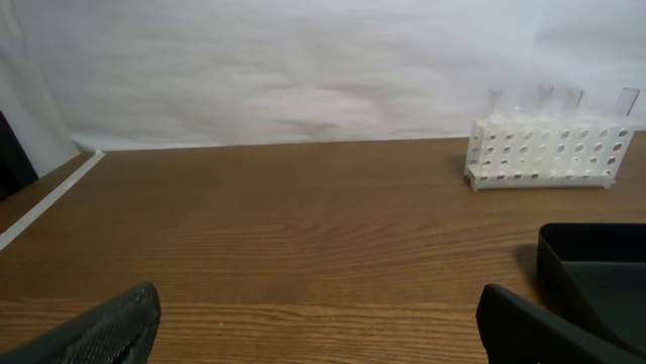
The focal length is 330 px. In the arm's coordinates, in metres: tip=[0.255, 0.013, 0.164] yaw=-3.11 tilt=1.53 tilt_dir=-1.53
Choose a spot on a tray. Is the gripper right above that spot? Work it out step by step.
Tray: at (596, 265)
Where the gripper would land: below the image
Offset right in the image ~ 0.250 m
Offset up in the image ~ 0.188 m
Image right, in the arm's axes = (cos(yaw), sin(yaw)) = (cos(-3.11), sin(-3.11)) = (-1.000, -0.032)
Image up, in the arm's axes = (-sin(yaw), cos(yaw)) = (0.032, -1.000)
Move = offset right * image right + offset up * image up = 0.250 * (-1.000, -0.032) + 0.188 * (0.032, -1.000) = (-0.244, -0.196) m
New position = tip + move = (0.255, 0.013) + (-0.244, -0.196) = (0.011, -0.183) m
Length of the move = sqrt((-0.244)**2 + (-0.196)**2) = 0.313 m
Lined up (within 0.02 m)? 0.313 >= 0.02, so no
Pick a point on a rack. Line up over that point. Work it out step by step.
Rack: at (546, 153)
Where the gripper would land: below the image
Offset right in the image ~ 0.263 m
Offset up in the image ~ 0.329 m
Image right, in the arm's axes = (cos(yaw), sin(yaw)) = (cos(-3.11), sin(-3.11)) = (-1.000, -0.032)
Image up, in the arm's axes = (-sin(yaw), cos(yaw)) = (0.032, -1.000)
Move = offset right * image right + offset up * image up = 0.263 * (-1.000, -0.032) + 0.329 * (0.032, -1.000) = (-0.252, -0.337) m
New position = tip + move = (0.255, 0.013) + (-0.252, -0.337) = (0.003, -0.324) m
Length of the move = sqrt((-0.252)**2 + (-0.337)**2) = 0.421 m
Lined up before moving (within 0.02 m)? 0.421 >= 0.02, so no
